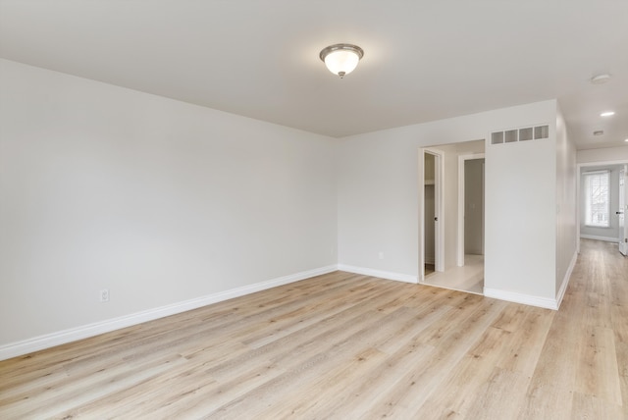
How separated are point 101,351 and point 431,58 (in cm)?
381

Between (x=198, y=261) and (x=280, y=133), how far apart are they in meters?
2.29

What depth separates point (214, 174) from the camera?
13.0 ft

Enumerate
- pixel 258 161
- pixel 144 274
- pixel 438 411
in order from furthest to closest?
1. pixel 258 161
2. pixel 144 274
3. pixel 438 411

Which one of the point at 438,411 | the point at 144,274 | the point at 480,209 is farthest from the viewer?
the point at 480,209

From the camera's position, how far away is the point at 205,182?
12.7 feet

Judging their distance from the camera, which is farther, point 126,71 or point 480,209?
point 480,209

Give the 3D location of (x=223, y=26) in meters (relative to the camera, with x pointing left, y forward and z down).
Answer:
(0.62, 2.10, -1.26)

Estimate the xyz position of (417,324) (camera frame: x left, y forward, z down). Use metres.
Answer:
(-1.10, 3.24, 1.21)

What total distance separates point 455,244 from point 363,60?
466 centimetres

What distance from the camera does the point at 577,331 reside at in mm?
3018

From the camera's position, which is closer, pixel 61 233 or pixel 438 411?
pixel 438 411

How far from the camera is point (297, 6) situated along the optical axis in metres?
1.87

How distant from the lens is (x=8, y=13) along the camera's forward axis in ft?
6.41

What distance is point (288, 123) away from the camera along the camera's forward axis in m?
4.70

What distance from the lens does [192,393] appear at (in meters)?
2.09

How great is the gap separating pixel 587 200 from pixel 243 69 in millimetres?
11656

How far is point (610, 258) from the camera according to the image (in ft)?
22.0

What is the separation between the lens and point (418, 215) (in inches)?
188

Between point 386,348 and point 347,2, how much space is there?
2.66 metres

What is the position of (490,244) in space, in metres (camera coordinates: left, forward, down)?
(-2.35, 4.09, 0.47)

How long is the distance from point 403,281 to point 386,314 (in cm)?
155
